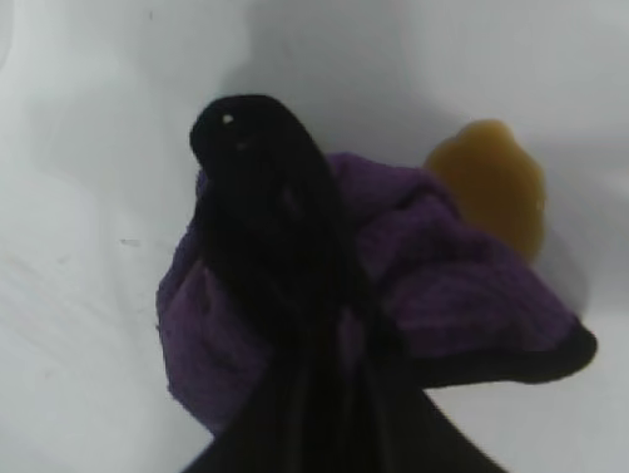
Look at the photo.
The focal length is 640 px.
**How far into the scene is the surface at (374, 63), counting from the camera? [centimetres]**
16.4 cm

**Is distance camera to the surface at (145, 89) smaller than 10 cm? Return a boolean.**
false

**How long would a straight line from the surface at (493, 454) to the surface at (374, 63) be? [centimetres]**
10.5 cm

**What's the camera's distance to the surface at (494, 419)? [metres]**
0.166 m

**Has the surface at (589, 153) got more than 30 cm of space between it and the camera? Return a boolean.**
false

